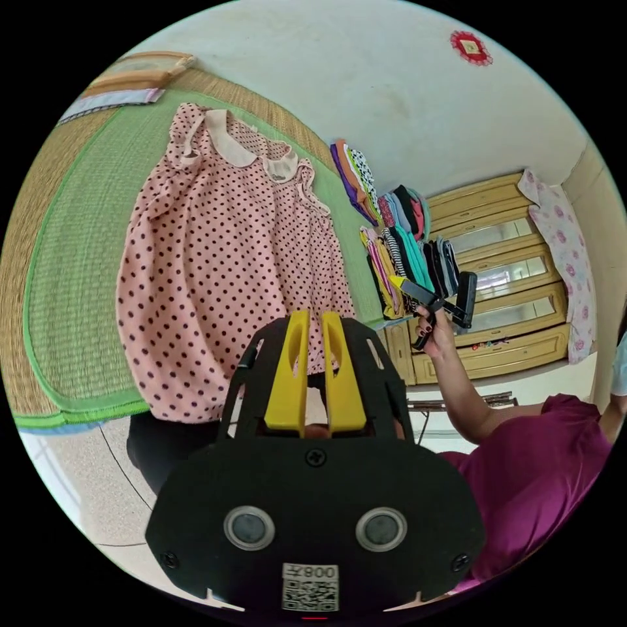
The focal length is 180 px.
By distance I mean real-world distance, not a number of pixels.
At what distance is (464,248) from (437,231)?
1.147 ft

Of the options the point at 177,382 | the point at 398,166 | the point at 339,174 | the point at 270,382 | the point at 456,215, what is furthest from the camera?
the point at 456,215

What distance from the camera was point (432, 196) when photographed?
5.197 feet

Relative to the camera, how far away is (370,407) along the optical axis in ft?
0.216

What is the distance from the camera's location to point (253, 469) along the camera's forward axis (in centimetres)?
4.2

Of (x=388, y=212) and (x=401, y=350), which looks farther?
(x=401, y=350)

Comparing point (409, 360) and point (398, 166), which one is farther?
point (409, 360)

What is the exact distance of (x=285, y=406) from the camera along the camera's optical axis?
0.220 feet

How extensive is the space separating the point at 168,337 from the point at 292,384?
0.763ft

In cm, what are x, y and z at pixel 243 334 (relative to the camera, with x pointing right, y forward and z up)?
(-12.1, 29.4, -2.6)

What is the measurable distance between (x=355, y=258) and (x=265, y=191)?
0.492 metres

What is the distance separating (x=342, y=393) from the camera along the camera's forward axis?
0.073 m

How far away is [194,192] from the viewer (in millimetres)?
258

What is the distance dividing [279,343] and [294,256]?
15.38 inches

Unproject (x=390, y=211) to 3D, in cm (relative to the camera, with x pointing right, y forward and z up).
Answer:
(67.5, 141.7, 97.6)

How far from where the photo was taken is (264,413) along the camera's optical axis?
0.064 m

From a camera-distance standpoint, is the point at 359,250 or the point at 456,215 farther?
the point at 456,215

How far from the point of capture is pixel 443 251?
1.266 metres

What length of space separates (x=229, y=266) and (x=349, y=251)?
57.1 centimetres

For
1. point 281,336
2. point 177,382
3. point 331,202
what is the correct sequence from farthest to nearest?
1. point 331,202
2. point 177,382
3. point 281,336

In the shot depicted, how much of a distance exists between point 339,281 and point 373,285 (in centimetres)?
38.7

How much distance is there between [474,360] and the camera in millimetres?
1523

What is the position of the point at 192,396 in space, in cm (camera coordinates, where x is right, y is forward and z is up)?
(-17.2, 21.0, -10.8)
